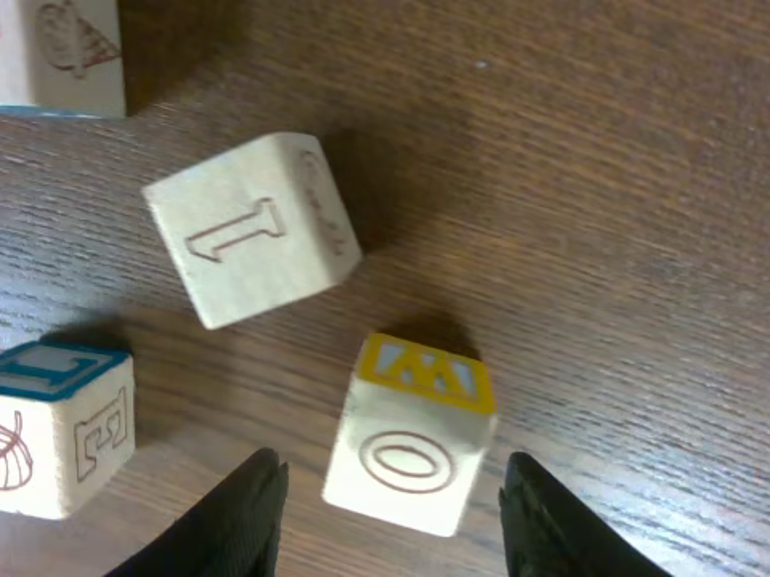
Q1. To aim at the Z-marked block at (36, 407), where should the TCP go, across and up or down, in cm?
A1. Just 7.6 centimeters to the left and 0.1 centimeters up.

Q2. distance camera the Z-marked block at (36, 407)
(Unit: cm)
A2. It's 11.1 centimeters away.

